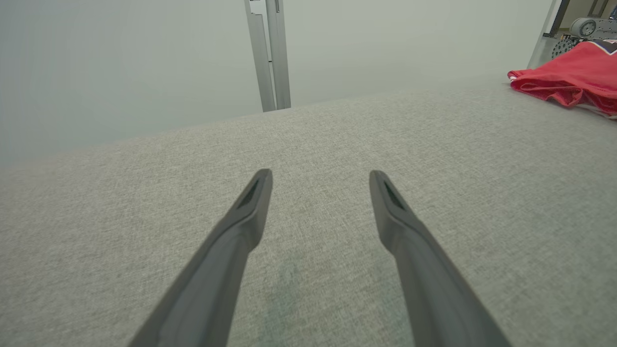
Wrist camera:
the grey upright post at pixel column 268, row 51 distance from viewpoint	554 mm
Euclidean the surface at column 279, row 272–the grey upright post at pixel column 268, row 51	550 mm
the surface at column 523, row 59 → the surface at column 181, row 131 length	1159 mm
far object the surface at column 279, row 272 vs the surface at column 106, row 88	the surface at column 106, row 88
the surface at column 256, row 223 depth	84 mm
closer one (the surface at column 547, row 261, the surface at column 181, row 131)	the surface at column 547, row 261
